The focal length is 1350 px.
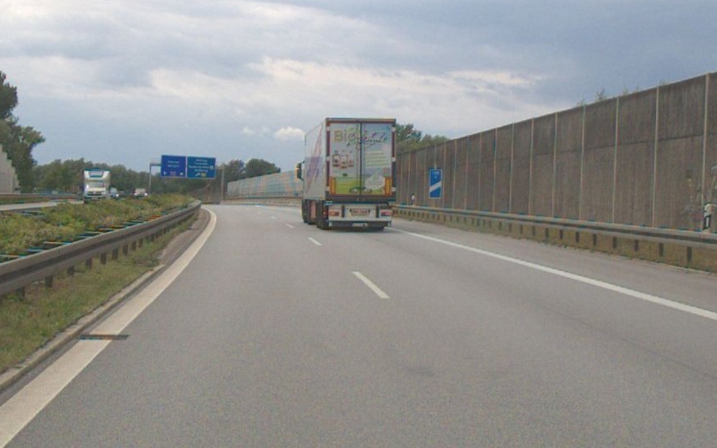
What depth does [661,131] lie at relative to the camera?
36782 millimetres

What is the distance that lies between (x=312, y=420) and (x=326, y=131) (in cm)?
3991

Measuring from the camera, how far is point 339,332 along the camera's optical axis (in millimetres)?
14653

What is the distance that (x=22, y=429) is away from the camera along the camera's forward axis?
8628mm

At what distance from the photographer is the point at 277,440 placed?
8572 mm

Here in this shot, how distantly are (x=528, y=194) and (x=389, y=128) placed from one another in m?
7.63

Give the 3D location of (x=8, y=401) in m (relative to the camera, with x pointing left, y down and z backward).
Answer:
(2.52, 1.22, -9.71)

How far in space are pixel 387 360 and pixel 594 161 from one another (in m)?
32.3

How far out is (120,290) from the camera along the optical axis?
740 inches

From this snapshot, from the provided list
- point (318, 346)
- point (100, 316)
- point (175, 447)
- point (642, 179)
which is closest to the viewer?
point (175, 447)

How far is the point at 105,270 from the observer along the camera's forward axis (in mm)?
22146

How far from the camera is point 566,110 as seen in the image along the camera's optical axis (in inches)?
1871

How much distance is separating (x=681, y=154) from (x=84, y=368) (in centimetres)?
2593

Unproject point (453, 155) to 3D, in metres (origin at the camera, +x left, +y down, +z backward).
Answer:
(-5.17, -3.61, -74.10)

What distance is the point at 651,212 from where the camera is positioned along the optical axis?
123 feet

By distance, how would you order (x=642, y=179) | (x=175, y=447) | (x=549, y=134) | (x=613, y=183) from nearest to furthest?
(x=175, y=447), (x=642, y=179), (x=613, y=183), (x=549, y=134)

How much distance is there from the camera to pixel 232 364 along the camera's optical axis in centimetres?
1193

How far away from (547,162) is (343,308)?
33.7 meters

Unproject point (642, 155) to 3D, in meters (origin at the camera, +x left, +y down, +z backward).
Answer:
(-8.01, -1.86, -38.52)

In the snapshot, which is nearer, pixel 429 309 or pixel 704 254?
pixel 429 309

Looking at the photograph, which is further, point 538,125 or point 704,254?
point 538,125

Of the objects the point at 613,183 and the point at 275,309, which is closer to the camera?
the point at 275,309

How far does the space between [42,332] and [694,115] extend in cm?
2431
